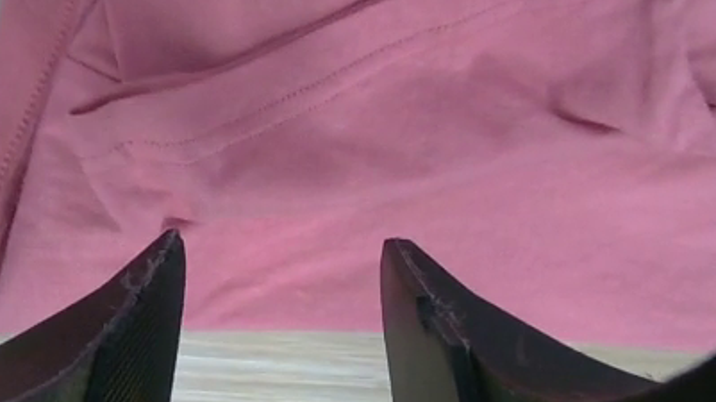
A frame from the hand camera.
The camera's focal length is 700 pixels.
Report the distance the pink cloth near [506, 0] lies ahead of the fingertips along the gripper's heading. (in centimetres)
10.5
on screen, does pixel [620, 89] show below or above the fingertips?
above
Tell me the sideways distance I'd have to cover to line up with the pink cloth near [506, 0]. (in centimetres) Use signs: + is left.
-7.0
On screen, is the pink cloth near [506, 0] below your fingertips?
no
